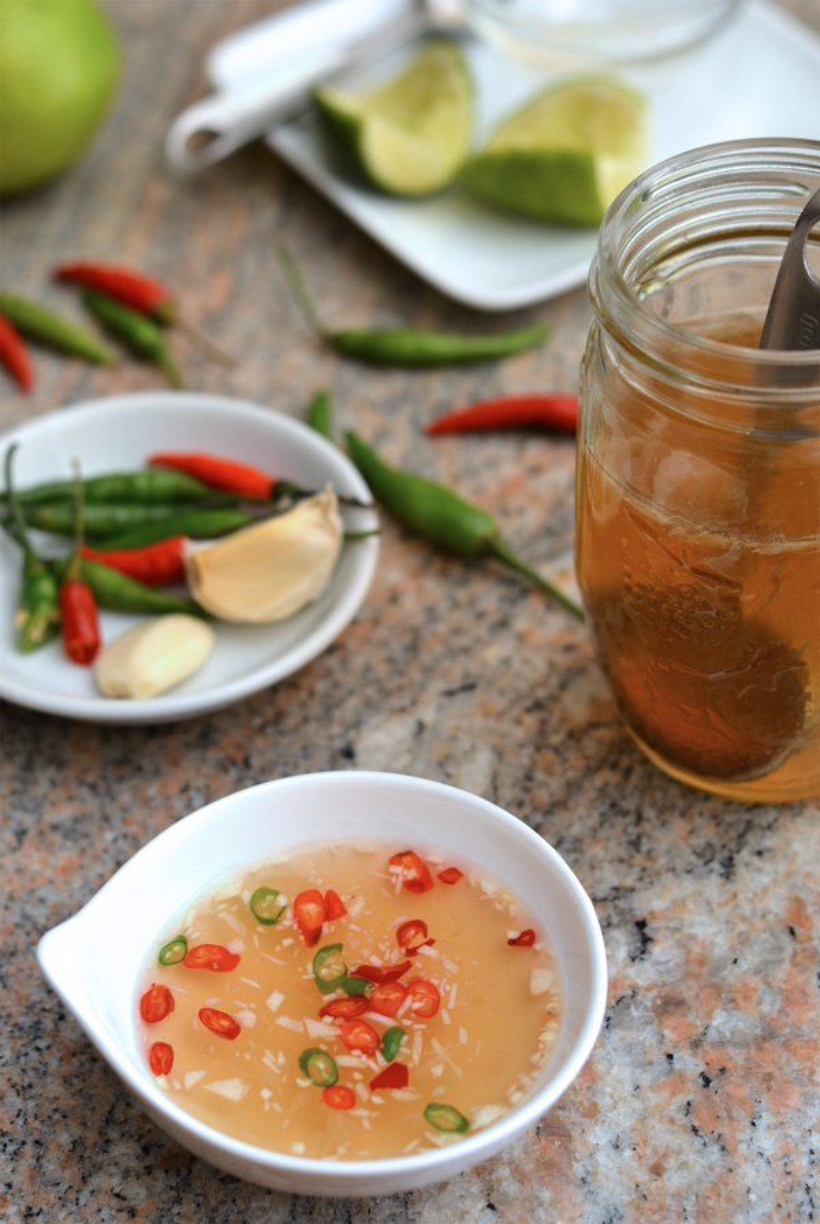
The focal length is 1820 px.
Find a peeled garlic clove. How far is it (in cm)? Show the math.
Location: (269, 563)
Edges: (197, 601), (342, 525)
Size in pixels = √((342 − 197)² + (601 − 525)²) = 164 px
Real size ≈ 3.6 cm
Depth = focal length × real size ÷ size in pixels = 1820 × 3.6 ÷ 164 = 40.0 cm
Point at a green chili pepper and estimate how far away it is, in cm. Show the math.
Location: (410, 338)
Edges: (306, 318), (539, 343)
Size in pixels = √((539 − 306)² + (343 − 318)²) = 234 px
Real size ≈ 6.1 cm
Depth = focal length × real size ÷ size in pixels = 1820 × 6.1 ÷ 234 = 47.4 cm
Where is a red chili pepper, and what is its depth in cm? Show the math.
Location: (137, 297)
Edges: (63, 264), (233, 362)
Size in pixels = √((233 − 63)² + (362 − 264)²) = 196 px
Real size ≈ 5.3 cm
Depth = focal length × real size ÷ size in pixels = 1820 × 5.3 ÷ 196 = 49.2 cm
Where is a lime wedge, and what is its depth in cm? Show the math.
Location: (565, 152)
Edges: (479, 196), (647, 109)
Size in pixels = √((647 − 479)² + (196 − 109)²) = 189 px
Real size ≈ 5.1 cm
Depth = focal length × real size ÷ size in pixels = 1820 × 5.1 ÷ 189 = 49.1 cm
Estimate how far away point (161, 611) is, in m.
0.41
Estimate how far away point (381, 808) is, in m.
0.34
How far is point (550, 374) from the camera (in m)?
0.47
